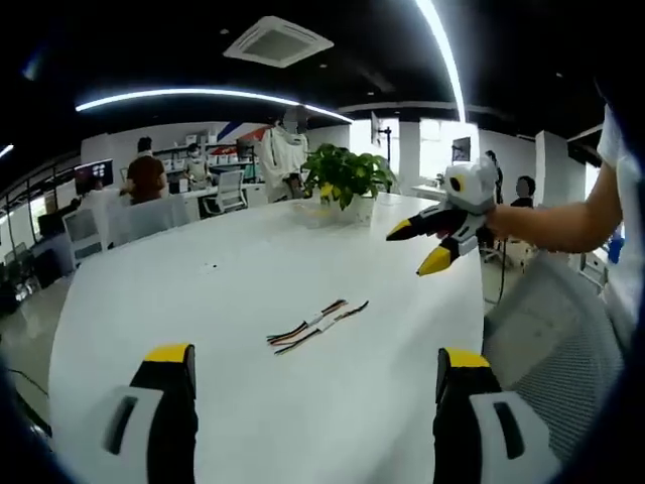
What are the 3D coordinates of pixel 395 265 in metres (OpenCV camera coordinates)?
(0.187, 0.037, 0.508)

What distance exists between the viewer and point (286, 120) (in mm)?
1535

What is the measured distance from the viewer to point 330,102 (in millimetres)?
4173

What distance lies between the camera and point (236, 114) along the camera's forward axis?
14.447ft

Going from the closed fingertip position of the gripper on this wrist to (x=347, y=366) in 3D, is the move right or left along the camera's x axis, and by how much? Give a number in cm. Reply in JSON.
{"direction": "right", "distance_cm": 3.7}

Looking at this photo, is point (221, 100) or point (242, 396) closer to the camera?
point (242, 396)

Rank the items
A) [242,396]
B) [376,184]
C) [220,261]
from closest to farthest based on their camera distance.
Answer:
[242,396] → [220,261] → [376,184]

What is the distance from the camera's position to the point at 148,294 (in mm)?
360

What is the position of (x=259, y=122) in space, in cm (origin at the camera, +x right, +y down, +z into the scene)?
(-162.1, -341.8, 478.1)

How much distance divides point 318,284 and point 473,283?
1.210ft

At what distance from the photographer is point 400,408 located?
176 mm

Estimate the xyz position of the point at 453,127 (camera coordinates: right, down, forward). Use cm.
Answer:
(290.9, -270.1, 341.7)

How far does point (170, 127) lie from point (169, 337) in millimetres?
6090

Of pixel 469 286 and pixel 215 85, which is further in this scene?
pixel 215 85

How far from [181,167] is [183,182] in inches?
18.01

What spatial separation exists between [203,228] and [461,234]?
94.3 centimetres

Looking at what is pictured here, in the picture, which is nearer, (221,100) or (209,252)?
(209,252)

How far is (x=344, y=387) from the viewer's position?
0.695ft

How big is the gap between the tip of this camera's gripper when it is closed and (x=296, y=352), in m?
0.169

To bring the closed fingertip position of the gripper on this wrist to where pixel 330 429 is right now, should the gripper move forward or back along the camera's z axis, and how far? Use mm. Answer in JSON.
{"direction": "forward", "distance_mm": 36}

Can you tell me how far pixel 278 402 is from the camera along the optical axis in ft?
0.624

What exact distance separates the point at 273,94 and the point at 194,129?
263.2cm

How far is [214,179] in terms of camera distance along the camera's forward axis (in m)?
3.949

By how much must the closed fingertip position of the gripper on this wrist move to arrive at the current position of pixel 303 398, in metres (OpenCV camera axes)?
(-0.016, 0.115, 0.073)

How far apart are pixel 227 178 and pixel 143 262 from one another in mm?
2622

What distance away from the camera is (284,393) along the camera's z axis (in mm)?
203

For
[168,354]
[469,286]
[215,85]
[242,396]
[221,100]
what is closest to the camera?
[168,354]
